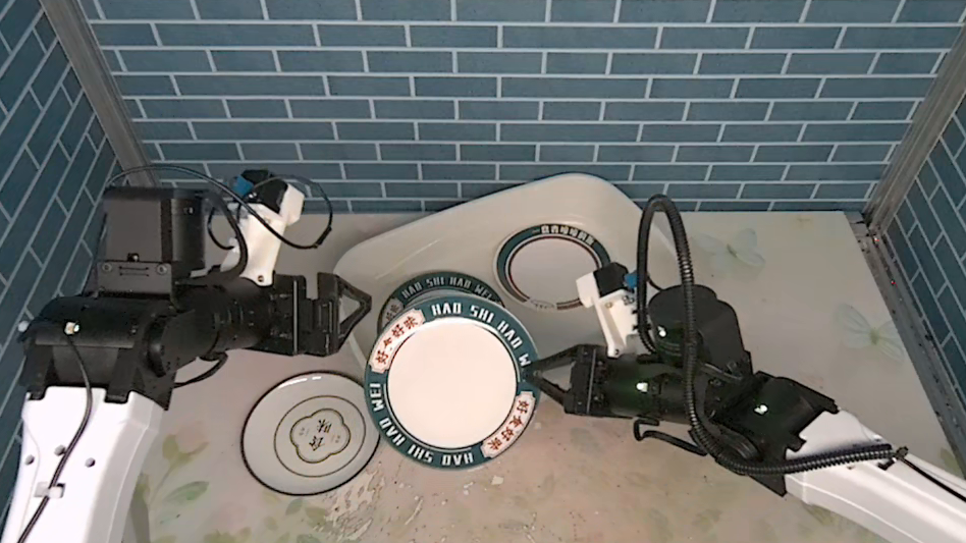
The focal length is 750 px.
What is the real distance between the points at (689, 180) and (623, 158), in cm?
12.2
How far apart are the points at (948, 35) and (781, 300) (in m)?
0.423
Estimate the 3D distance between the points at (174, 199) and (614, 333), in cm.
40.1
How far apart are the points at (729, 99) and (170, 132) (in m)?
0.834
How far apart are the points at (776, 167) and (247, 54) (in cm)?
82.6
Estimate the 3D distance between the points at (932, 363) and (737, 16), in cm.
59.3
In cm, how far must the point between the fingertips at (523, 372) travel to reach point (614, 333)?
11.0
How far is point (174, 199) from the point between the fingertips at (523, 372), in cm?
38.2
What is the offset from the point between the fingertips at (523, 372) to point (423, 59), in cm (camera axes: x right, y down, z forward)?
-12.8, -40.4, 28.4
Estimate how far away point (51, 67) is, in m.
0.983
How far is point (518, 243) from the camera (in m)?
1.187
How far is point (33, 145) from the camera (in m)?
0.925
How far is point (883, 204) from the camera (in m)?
1.241
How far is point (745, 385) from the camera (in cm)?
61.7
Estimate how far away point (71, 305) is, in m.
0.465
